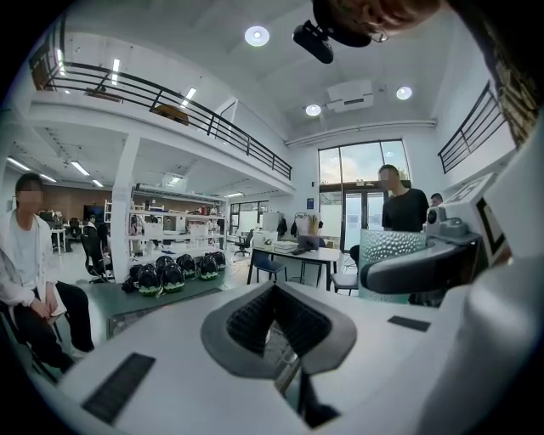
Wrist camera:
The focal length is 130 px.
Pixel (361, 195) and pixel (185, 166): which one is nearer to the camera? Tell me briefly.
Weighing pixel (361, 195) against pixel (185, 166) for camera distance, the nearer is pixel (185, 166).

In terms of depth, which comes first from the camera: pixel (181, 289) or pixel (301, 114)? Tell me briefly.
Checking pixel (181, 289) against pixel (301, 114), the one with less depth is pixel (181, 289).

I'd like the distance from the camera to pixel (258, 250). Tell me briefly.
Relative to the camera, pixel (258, 250) sits at a depth of 1.63 m.

